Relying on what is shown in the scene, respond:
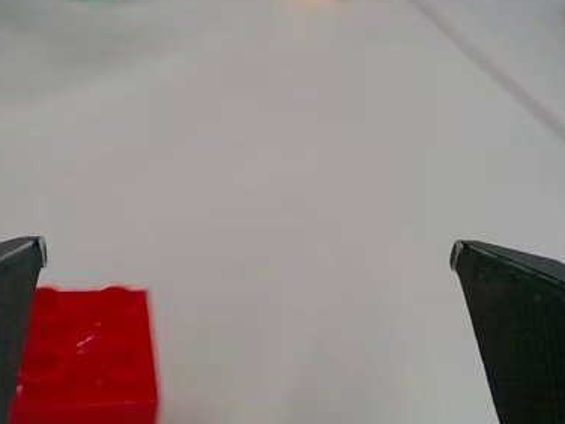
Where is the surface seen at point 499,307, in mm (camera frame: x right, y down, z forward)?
(32, 14, 91)

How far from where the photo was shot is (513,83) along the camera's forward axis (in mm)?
411

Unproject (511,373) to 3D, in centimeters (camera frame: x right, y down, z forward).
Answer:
(3.2, 2.3, 8.7)

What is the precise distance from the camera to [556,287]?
3.08 inches

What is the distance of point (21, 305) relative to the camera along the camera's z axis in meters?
0.09

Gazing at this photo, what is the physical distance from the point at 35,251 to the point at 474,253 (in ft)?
0.24

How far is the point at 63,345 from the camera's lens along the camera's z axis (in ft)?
0.40

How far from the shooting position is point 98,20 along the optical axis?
35.8 centimetres

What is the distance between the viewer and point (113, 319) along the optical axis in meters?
0.13

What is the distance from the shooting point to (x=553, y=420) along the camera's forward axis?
0.252ft

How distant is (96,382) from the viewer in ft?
0.38

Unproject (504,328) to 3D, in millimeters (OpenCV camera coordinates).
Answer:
(32, 17, 90)

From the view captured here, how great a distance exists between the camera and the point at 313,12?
452 millimetres

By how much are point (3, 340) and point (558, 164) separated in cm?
31.1

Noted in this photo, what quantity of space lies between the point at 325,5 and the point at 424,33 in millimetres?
79
